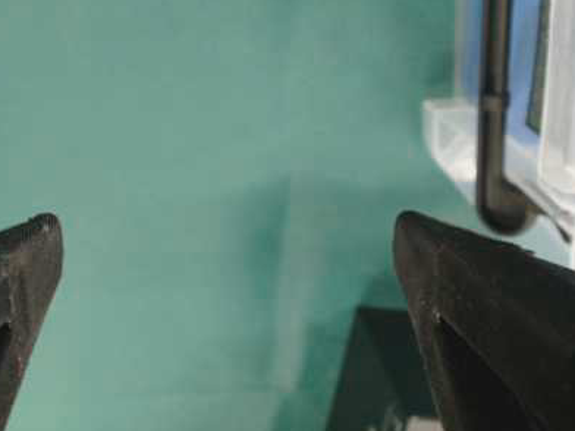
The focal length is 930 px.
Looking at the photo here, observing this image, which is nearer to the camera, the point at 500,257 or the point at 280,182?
the point at 500,257

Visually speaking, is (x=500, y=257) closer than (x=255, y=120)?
Yes

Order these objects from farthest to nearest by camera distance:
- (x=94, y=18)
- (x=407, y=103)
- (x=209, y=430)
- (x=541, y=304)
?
(x=209, y=430) → (x=407, y=103) → (x=94, y=18) → (x=541, y=304)

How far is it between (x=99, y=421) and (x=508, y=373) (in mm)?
358

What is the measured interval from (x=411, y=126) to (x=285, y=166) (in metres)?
0.06

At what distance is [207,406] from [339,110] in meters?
0.15

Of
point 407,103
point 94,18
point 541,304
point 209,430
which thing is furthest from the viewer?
point 209,430

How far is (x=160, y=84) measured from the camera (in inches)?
15.03

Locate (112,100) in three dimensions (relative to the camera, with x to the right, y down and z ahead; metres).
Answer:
(-0.072, -0.048, 0.381)

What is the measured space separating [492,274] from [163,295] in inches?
12.02

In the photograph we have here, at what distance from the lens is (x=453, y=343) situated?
4.94 inches

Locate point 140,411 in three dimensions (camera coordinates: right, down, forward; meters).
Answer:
(-0.070, 0.093, 0.440)

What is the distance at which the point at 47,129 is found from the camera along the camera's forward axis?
380mm

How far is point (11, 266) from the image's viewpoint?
13.7 centimetres

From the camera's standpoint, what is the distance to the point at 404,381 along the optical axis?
39.4 cm

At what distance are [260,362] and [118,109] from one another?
0.14 m

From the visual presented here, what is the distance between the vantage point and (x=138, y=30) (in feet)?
1.22

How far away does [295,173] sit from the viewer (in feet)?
1.34

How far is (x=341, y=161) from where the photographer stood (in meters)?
0.41

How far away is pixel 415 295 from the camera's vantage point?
0.14 m

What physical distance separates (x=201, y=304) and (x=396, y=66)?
136mm

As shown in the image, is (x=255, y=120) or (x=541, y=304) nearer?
(x=541, y=304)

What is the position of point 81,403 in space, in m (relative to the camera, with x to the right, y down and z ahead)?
(-0.096, 0.088, 0.433)
